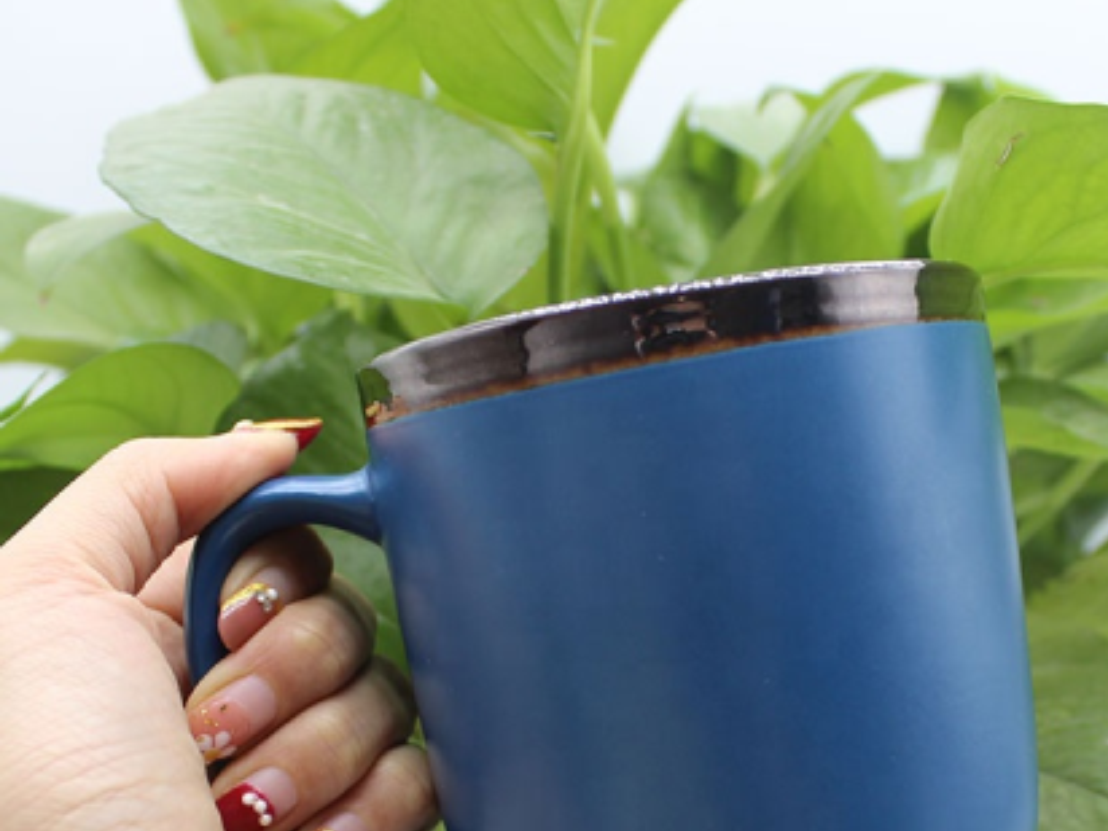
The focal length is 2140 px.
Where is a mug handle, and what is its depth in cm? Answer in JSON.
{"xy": [205, 649], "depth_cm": 33.1}
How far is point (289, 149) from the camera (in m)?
0.352
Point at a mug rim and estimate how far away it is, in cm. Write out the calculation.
Location: (660, 326)
Endpoints: (364, 380), (977, 278)
Apparent span = √((977 − 364)² + (380 − 278)²) = 621 px
Actual span ≈ 8.4 cm
Depth = focal length × actual span ÷ apparent span = 2140 × 8.4 ÷ 621 = 28.9 cm
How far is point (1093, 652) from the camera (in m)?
0.385
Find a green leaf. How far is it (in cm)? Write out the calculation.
Location: (345, 203)
Endpoints: (108, 143), (544, 229)
Apparent span = √((544 − 108)² + (229 − 143)²) = 444 px
Actual span ≈ 7.4 cm
Depth = focal length × actual span ÷ apparent span = 2140 × 7.4 ÷ 444 = 35.7 cm
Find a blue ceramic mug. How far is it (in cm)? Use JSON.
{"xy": [697, 633], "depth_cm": 29.0}
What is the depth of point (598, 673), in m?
0.293
